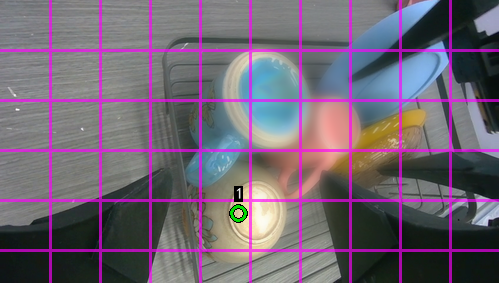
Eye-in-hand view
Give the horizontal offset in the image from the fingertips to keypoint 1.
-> 7 millimetres to the left.
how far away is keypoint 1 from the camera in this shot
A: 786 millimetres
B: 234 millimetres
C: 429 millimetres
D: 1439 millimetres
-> B
